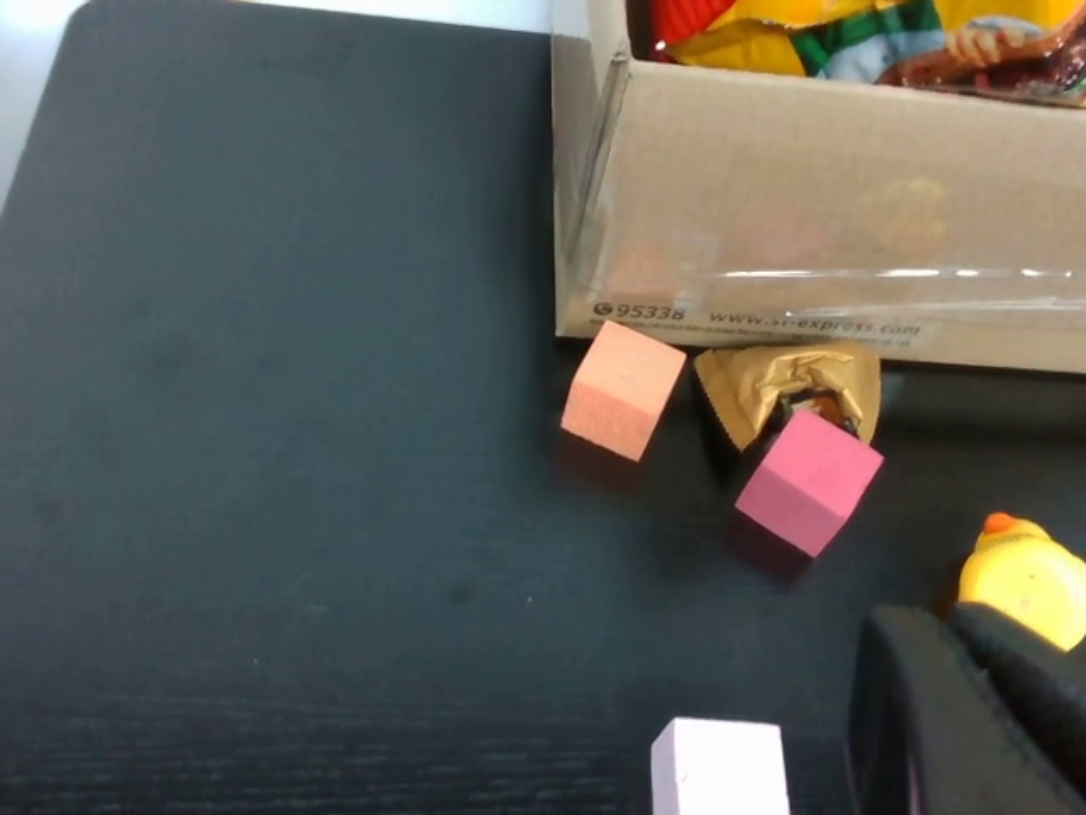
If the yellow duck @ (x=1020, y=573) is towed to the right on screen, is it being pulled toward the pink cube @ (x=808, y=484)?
no
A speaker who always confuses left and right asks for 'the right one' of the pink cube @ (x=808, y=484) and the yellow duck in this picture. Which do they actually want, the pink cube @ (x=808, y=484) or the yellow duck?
the pink cube
